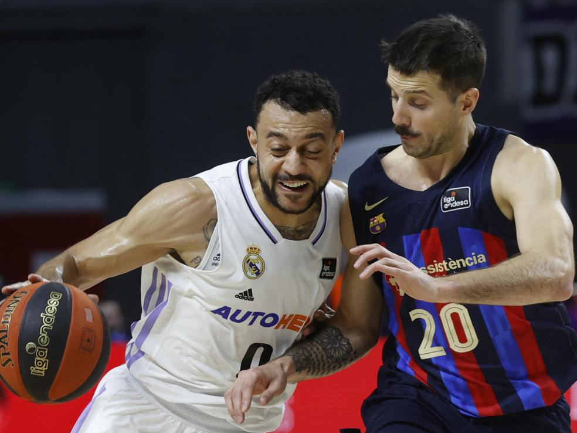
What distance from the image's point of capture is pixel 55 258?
7.31m

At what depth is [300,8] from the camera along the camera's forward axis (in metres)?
22.9

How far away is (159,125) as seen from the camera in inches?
911

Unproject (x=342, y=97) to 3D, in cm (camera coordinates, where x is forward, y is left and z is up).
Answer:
(2228, -70, 153)

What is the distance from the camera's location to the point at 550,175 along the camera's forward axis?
21.5 feet

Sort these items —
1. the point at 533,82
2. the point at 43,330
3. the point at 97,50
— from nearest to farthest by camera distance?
the point at 43,330 → the point at 533,82 → the point at 97,50

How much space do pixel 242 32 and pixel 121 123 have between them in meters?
3.15

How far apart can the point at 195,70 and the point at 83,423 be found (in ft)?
52.3

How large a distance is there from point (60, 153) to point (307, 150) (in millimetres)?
18986

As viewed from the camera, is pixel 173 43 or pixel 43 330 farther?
pixel 173 43

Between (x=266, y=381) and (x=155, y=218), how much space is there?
3.09 ft

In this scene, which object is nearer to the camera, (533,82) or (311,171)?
(311,171)

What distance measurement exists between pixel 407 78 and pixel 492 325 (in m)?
1.02

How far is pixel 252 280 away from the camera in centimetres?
711

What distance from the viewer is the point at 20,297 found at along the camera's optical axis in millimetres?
6626

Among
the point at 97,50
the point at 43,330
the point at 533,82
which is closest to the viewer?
the point at 43,330

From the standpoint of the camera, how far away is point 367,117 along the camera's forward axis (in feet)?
73.2

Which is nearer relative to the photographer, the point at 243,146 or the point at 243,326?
the point at 243,326

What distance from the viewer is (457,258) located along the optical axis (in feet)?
22.2

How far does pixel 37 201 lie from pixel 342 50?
660 cm

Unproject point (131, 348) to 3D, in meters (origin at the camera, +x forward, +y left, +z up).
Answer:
(7.66, 0.70, -0.58)

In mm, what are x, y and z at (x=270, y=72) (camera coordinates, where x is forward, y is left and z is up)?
(22814, 235, 1894)

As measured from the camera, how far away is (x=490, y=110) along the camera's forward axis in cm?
2177
